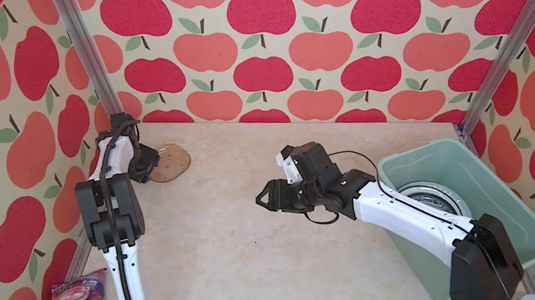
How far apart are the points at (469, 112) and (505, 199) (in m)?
0.46
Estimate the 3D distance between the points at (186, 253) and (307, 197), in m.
0.40
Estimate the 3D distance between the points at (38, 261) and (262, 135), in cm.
71.3
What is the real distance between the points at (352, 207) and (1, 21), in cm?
77.8
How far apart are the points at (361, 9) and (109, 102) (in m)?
0.82
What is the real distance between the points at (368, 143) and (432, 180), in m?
0.25
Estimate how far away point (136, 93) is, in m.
1.17
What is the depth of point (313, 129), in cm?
123.5
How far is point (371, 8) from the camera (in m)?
0.97
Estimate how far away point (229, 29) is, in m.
1.01
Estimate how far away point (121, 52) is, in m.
1.05
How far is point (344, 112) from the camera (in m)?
1.24
